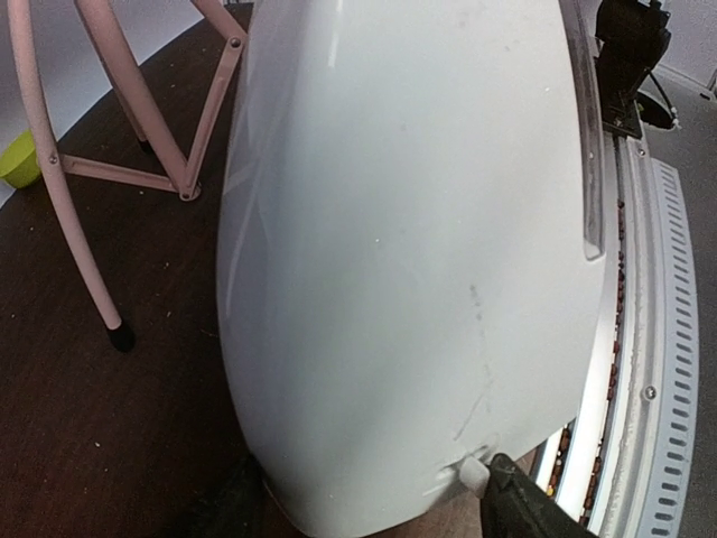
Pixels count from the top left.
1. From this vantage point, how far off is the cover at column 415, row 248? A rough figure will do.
About 6 cm from the camera.
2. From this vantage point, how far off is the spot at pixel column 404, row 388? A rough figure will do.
About 7 cm from the camera.
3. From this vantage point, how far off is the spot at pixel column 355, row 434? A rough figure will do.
About 7 cm from the camera.
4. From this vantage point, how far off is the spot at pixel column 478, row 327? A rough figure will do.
About 7 cm from the camera.
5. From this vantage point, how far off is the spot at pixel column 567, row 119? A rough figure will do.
About 6 cm from the camera.
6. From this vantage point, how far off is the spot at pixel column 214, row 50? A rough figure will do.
About 50 cm from the camera.
